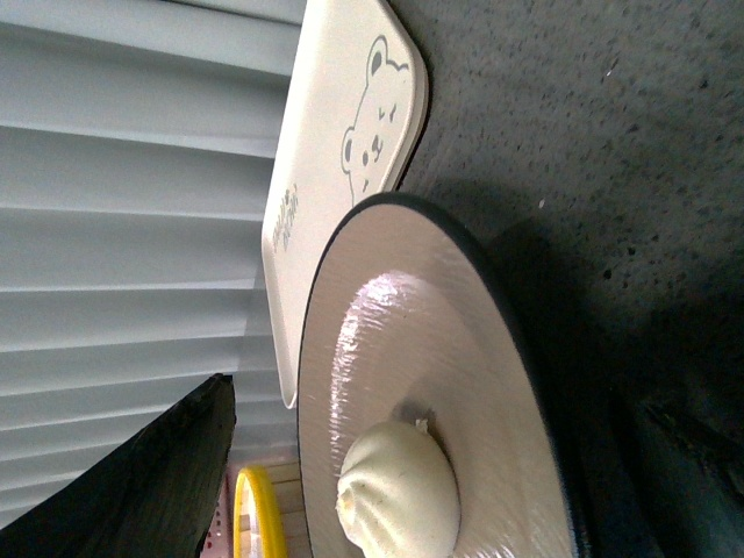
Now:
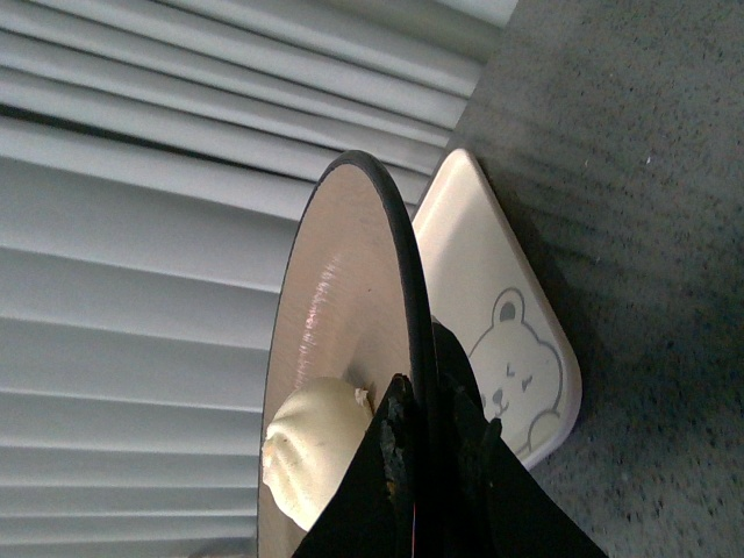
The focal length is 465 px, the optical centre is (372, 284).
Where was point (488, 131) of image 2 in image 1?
out of view
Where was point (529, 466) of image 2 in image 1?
[397, 176]
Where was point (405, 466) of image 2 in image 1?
on the gripper
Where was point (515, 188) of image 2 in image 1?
out of view
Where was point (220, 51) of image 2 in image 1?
out of view
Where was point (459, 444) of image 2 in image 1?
on the gripper
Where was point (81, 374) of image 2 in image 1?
[1, 265]
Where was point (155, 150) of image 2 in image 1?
out of view
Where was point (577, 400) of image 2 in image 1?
[422, 90]
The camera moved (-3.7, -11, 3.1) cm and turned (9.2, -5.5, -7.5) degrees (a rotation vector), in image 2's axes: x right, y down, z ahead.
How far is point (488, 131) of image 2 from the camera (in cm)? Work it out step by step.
In image 1: out of view, so can't triangulate
Depth ≈ 36.8 cm
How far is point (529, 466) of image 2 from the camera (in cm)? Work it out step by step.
In image 1: (397, 176)
Lens distortion: small
Corrected for the turn = (397, 176) rotated by (-9.2, 5.5, 7.5) degrees = (450, 259)
Parallax in y = 259 − 466 = -207 px
Pixels from centre = 259 − 284 = -25 px
Depth = (focal length × move down − pixels from centre × move ahead) / parallax = (465 × (-11) − (-25) × 3.1) / (-207) = (-5115 − (-77.5)) / (-207) = -5037.5 / (-207) = 24.3 cm
